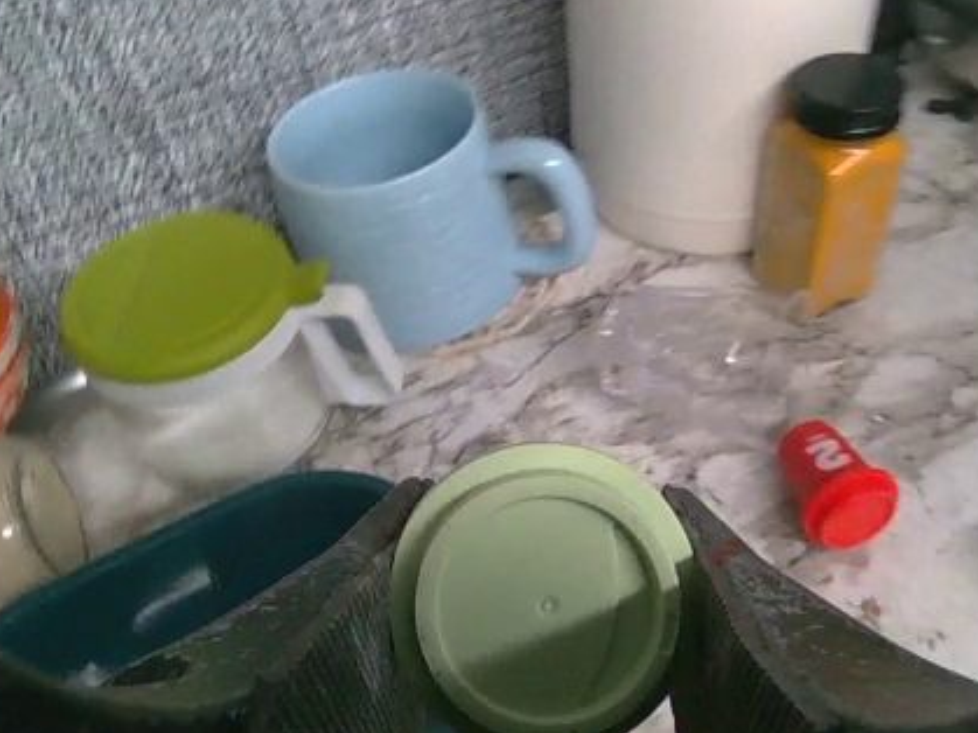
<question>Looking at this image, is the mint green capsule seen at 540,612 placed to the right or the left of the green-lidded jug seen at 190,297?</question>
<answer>Right.</answer>
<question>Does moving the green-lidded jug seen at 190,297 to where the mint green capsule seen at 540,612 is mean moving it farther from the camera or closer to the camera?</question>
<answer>Closer.</answer>
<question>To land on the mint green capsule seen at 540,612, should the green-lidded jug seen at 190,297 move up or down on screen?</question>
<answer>Down.</answer>
